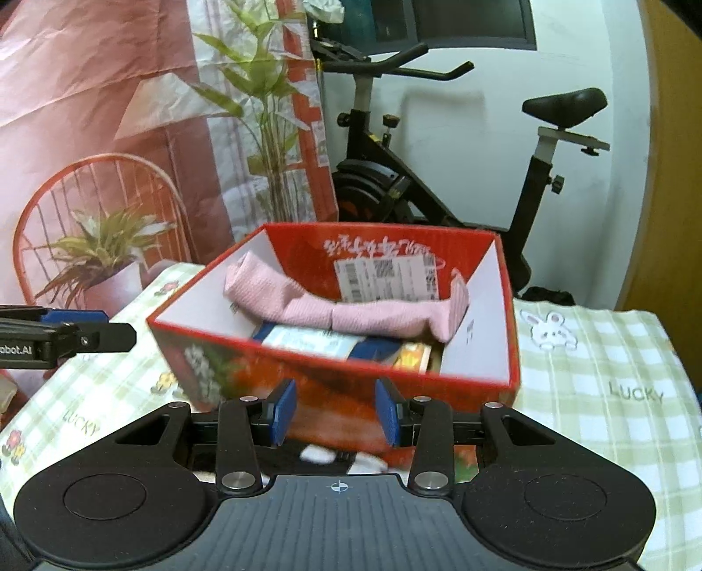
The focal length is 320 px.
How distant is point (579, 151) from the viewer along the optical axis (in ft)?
2.517

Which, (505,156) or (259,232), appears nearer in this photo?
(259,232)

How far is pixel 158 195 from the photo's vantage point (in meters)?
0.607

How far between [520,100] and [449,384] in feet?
3.679

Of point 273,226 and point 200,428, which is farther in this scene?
point 273,226

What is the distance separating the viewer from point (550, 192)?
911 mm

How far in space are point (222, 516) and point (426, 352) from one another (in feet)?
1.031

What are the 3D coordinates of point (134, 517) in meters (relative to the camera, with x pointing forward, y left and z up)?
(0.040, 0.035, -0.037)

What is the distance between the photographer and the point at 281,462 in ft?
0.784

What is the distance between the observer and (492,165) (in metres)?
1.001

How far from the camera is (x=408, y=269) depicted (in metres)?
0.391

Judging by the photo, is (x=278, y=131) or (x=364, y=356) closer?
(x=364, y=356)

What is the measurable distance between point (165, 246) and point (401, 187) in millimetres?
717

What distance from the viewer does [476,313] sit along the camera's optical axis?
0.292 metres

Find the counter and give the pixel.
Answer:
(614, 374)

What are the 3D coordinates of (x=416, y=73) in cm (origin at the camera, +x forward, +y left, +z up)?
(91.7, -28.6, 82.3)

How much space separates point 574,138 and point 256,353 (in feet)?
2.874

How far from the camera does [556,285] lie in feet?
3.449
